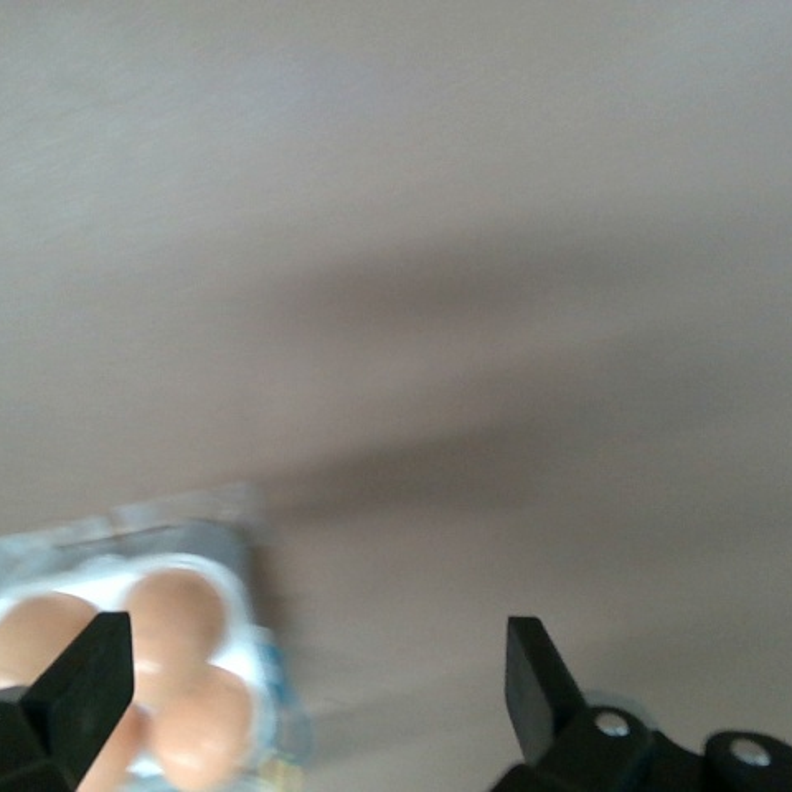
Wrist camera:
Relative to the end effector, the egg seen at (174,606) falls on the left.
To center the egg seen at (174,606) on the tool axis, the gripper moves 58 mm to the left and 23 mm down.
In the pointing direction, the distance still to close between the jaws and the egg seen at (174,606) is 65 mm.
